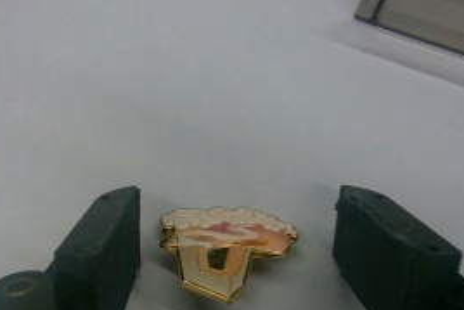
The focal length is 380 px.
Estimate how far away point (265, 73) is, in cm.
13.4
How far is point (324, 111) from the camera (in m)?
0.127
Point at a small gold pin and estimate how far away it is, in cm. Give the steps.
Location: (217, 239)
Edge pixels: (177, 255), (284, 255)
Size in pixels = 284 − 177 = 107 px
True size ≈ 2.8 cm
Distance from the camera = focal length × true size / size in pixels = 380 × 2.8 / 107 = 9.9 cm
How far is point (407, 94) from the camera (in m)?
0.130
